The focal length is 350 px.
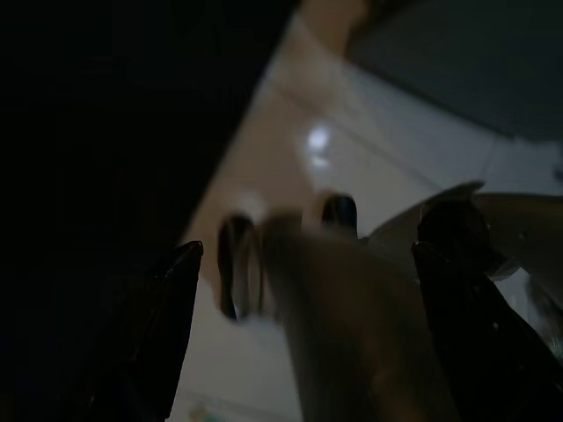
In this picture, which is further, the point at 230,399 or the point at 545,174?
the point at 545,174

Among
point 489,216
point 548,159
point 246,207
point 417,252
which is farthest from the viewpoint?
point 548,159

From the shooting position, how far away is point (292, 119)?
24.56 inches

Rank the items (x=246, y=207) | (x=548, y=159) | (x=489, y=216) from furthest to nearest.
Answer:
(x=548, y=159)
(x=246, y=207)
(x=489, y=216)

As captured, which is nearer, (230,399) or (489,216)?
(489,216)

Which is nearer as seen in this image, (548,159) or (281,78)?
(281,78)

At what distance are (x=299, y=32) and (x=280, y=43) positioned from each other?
4.5 centimetres

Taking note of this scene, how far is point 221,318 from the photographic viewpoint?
2.041 feet

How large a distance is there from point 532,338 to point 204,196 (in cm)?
55.0

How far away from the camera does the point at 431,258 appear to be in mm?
101

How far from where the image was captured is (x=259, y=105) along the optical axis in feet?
1.984

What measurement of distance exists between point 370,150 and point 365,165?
1.22 inches

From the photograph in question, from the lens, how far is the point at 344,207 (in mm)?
665

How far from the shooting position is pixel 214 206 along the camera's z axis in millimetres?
593

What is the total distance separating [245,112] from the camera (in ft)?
1.965

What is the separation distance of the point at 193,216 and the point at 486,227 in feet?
1.383

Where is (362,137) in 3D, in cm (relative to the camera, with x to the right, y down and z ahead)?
(15.1, -14.0, 67.0)

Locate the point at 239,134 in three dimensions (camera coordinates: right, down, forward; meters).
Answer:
(-0.074, -0.130, 0.601)

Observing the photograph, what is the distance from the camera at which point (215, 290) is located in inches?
24.27

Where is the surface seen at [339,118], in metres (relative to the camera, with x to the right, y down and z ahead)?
(0.103, -0.171, 0.651)

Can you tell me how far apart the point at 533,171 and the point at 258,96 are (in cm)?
70.1

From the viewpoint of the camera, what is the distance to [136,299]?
80 mm

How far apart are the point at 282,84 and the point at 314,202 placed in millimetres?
217
